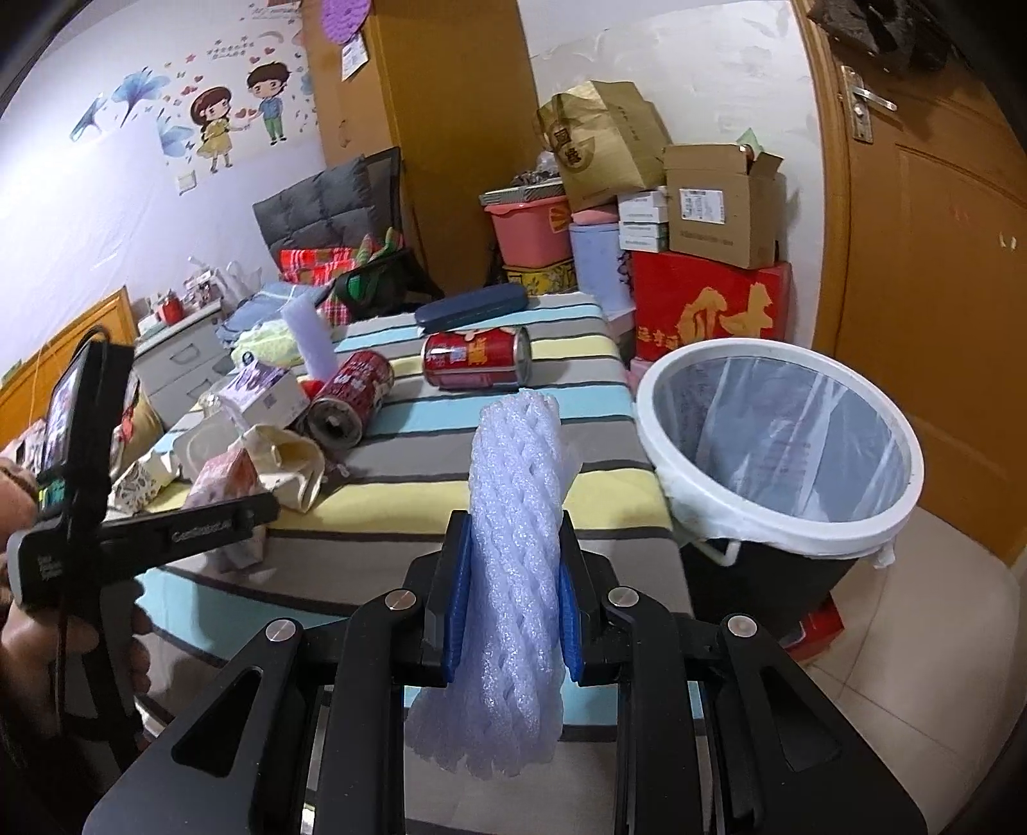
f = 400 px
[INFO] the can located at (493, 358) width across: 0.045 m.
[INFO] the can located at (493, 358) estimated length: 0.087 m.
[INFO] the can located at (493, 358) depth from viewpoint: 0.297 m.
